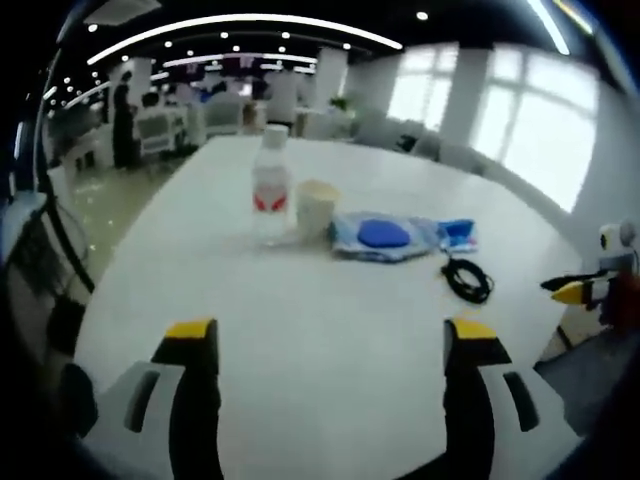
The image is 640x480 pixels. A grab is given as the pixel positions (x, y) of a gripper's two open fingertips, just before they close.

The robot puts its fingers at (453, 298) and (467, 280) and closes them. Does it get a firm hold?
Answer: Yes

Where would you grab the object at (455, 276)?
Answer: [[448, 295], [465, 276]]

